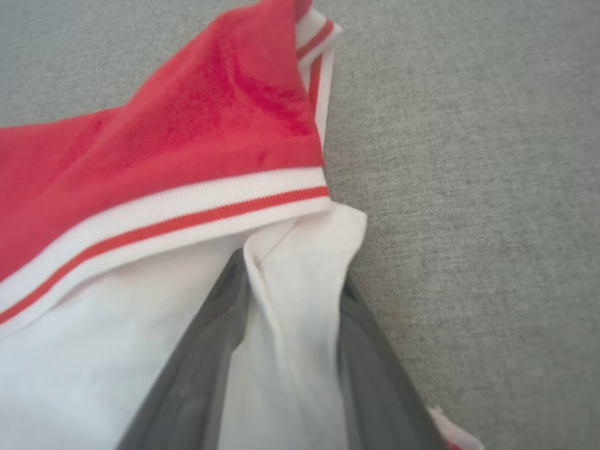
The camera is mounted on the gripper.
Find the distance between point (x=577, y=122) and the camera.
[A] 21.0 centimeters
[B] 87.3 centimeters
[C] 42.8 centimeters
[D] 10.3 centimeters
D
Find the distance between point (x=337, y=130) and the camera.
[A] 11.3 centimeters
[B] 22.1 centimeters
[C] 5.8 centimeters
A
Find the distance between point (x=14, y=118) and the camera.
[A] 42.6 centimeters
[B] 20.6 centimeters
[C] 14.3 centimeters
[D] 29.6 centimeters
C
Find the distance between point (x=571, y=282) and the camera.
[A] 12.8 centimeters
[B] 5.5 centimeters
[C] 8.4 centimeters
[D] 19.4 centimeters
C
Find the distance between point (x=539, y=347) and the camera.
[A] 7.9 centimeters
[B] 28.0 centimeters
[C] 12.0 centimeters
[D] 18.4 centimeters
A
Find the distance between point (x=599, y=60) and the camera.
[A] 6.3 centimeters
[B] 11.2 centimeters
B
